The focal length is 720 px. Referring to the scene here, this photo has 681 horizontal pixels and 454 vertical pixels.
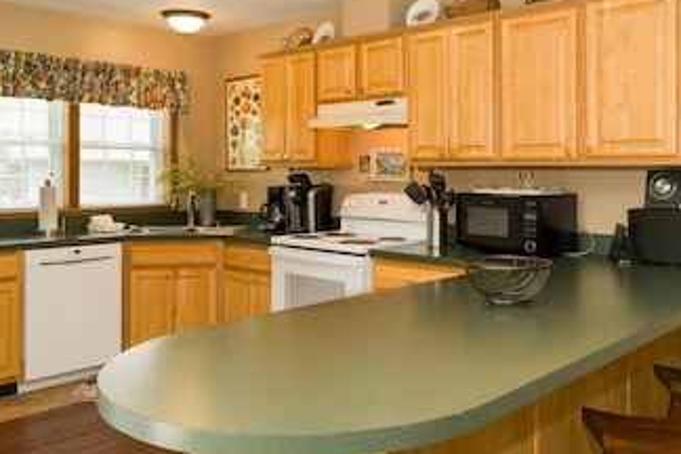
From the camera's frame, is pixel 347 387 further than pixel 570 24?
No

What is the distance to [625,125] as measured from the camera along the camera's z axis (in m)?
3.20

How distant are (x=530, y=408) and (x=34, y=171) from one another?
4311 millimetres

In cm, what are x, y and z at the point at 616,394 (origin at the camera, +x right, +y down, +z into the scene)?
(91, 55, 232)

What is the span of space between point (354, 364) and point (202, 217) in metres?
4.44

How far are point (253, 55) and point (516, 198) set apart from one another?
288 centimetres

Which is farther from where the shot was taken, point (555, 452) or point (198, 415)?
point (555, 452)

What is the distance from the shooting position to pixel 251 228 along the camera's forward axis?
221 inches

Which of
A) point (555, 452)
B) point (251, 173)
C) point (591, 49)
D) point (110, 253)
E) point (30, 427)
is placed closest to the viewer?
point (555, 452)

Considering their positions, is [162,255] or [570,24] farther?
[162,255]

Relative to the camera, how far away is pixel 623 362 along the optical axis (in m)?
2.36

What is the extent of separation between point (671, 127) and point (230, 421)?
261 cm

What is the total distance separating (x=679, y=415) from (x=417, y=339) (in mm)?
1144

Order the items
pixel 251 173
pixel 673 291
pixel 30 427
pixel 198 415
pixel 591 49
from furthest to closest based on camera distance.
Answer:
pixel 251 173 → pixel 30 427 → pixel 591 49 → pixel 673 291 → pixel 198 415

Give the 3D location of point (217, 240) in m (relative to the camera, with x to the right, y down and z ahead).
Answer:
(-0.84, 0.10, 5.07)

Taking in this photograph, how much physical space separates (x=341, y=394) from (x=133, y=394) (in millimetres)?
361

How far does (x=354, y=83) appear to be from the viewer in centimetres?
441

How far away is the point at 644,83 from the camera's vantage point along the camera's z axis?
10.3 feet

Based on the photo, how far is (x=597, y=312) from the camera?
2102mm

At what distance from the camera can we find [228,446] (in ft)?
3.56

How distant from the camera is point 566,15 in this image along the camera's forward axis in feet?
11.1

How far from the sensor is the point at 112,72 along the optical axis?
5.40 m

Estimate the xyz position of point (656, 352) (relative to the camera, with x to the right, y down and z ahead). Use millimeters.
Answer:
(1186, 469, 2631)
